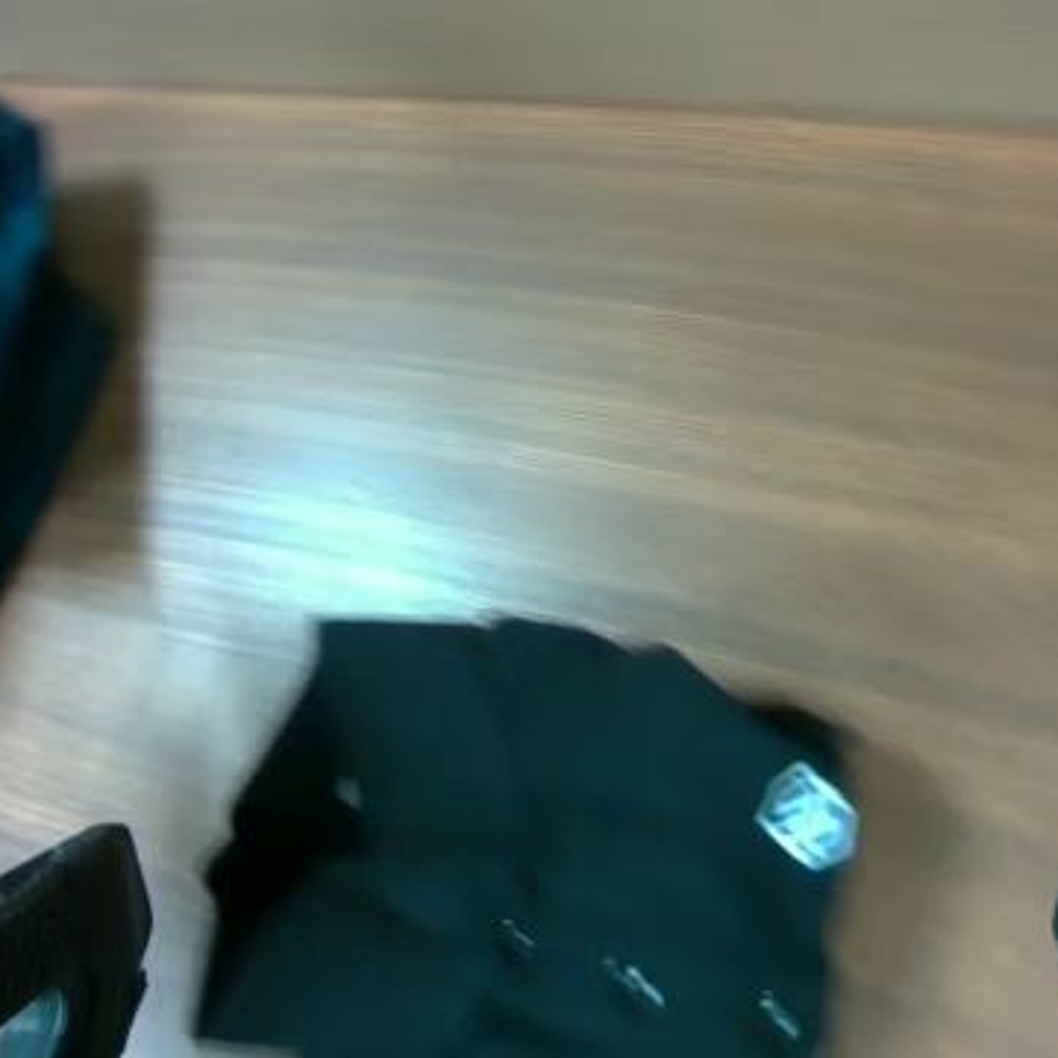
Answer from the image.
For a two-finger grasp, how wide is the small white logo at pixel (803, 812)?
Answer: The small white logo at pixel (803, 812): about 0.028m.
